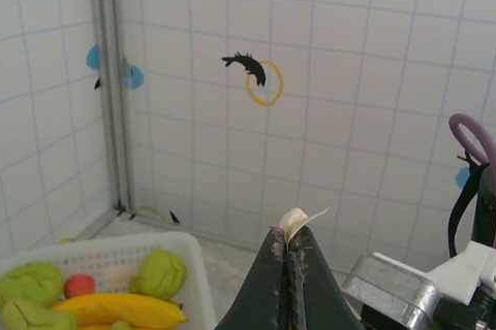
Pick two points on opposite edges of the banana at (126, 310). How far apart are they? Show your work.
Physical size ≈ 15.8 cm
Edges: (52, 307), (183, 313)
Apparent size = √((183 - 52)² + (313 - 307)²) = 131 px
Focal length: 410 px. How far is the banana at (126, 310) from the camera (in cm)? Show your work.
Distance = focal length × physical size / apparent size = 410 × 15.8 / 131 = 49.5 cm
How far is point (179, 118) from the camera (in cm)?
76.2
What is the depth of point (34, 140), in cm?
62.0
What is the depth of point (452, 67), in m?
0.607
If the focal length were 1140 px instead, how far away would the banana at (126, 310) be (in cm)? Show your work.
Distance = focal length × physical size / apparent size = 1140 × 15.8 / 131 = 137.5 cm
